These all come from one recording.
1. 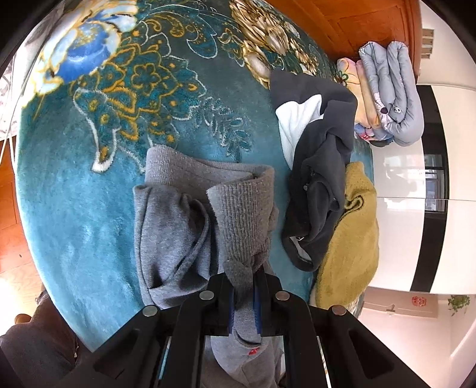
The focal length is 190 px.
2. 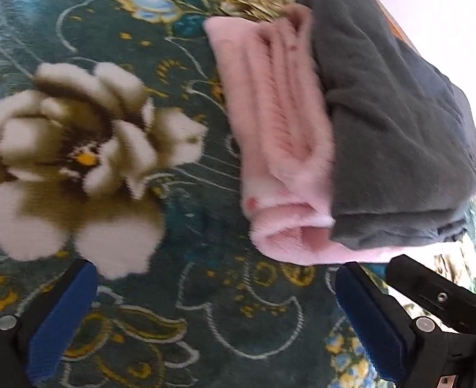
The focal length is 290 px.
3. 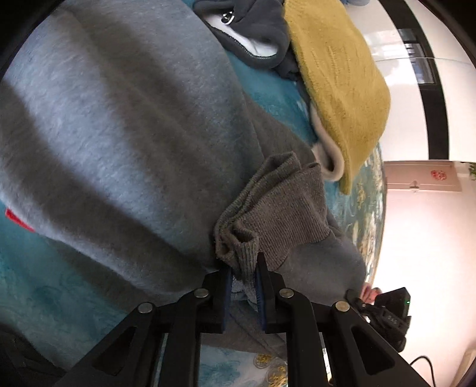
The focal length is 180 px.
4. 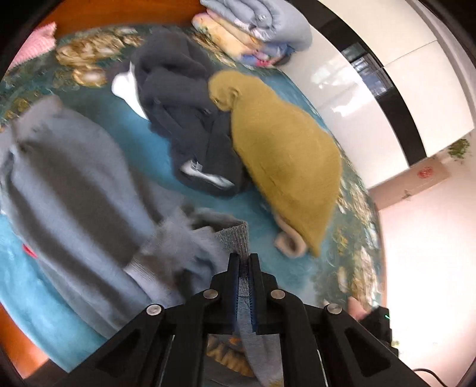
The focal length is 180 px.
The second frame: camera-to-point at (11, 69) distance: 0.153 m
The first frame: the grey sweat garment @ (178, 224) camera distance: 0.131 m
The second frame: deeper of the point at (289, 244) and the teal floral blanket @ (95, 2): the teal floral blanket @ (95, 2)
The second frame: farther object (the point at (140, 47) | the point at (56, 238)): the point at (140, 47)
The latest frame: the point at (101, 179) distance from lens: 0.108 m
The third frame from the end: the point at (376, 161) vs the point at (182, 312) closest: the point at (376, 161)
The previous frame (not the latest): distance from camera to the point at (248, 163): 0.132 m
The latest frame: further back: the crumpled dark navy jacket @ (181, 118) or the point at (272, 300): the crumpled dark navy jacket @ (181, 118)
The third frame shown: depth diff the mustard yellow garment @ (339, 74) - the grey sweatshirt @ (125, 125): 0.098 m
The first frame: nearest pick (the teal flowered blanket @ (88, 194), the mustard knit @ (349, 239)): the teal flowered blanket
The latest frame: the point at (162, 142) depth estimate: 0.154 m
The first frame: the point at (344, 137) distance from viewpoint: 0.254 m
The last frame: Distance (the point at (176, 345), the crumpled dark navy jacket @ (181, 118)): 0.170 m
